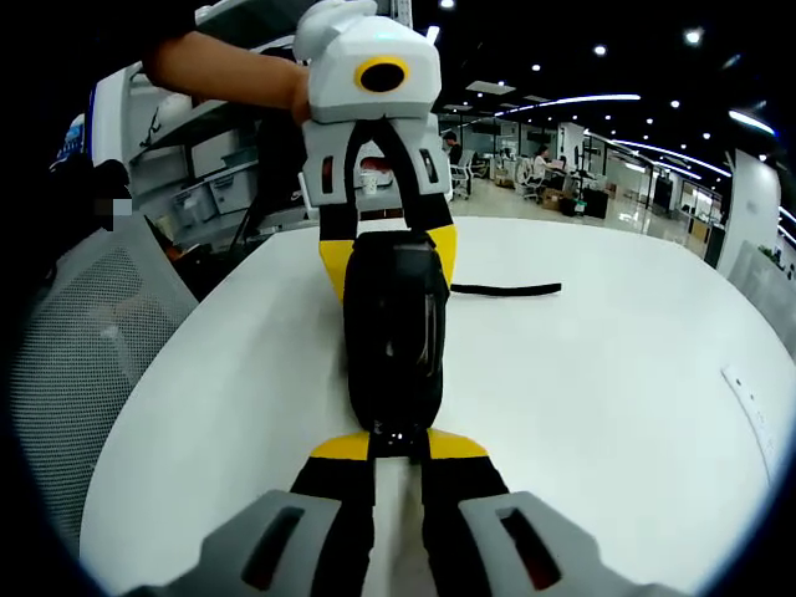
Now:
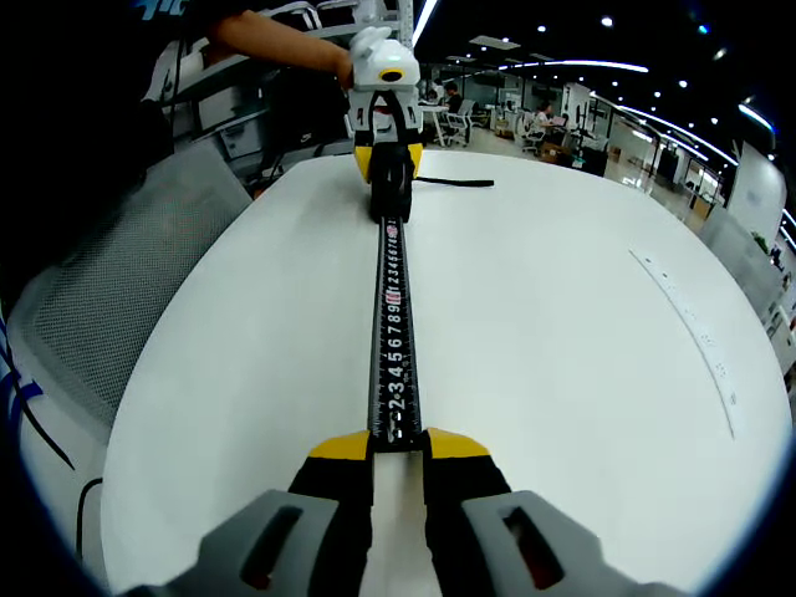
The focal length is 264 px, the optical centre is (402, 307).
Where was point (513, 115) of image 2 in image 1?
[511, 162]
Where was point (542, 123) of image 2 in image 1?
[541, 168]
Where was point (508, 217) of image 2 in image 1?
[598, 363]
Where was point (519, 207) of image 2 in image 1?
[601, 329]
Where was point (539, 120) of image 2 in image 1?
[537, 164]
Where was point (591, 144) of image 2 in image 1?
[591, 185]
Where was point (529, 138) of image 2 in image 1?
[529, 185]
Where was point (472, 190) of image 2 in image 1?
[528, 300]
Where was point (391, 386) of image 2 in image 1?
out of view
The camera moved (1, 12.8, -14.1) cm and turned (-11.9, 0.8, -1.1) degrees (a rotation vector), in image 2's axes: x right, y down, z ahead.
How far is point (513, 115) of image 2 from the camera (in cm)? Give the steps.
Same point in image 1: (511, 162)
Lens distortion: too large to triangulate
Estimated depth ≈ 408.7 cm
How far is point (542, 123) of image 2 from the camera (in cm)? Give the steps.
Same point in image 1: (541, 168)
Lens distortion: too large to triangulate
Estimated depth ≈ 347.7 cm
